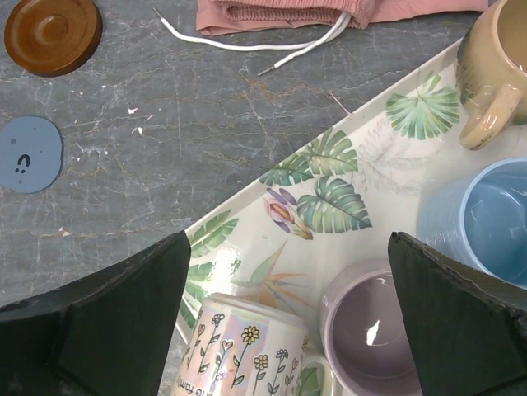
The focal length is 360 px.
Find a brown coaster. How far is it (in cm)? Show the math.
Location: (53, 26)
Opposite edges: (5, 38), (100, 38)
Apparent span = 100 − 5 = 95 px
True span ≈ 11.0 cm
Depth = focal length × true span / apparent span = 360 × 11.0 / 95 = 41.7 cm
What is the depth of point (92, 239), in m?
0.355
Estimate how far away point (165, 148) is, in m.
0.366
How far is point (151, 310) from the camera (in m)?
0.109
